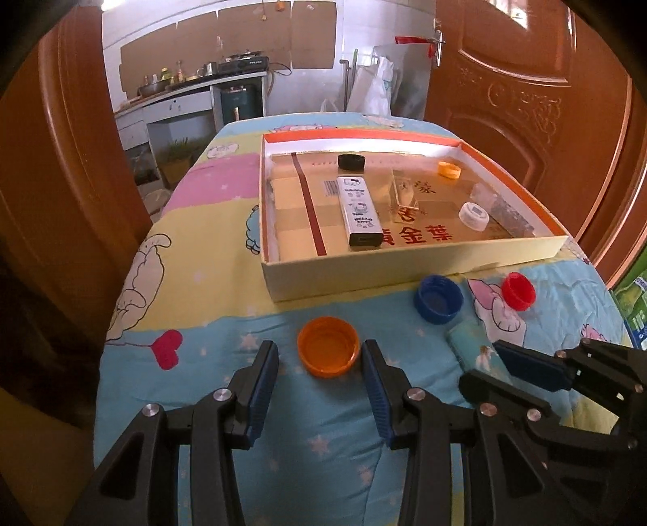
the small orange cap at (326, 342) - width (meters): 0.030
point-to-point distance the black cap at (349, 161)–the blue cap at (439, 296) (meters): 0.176
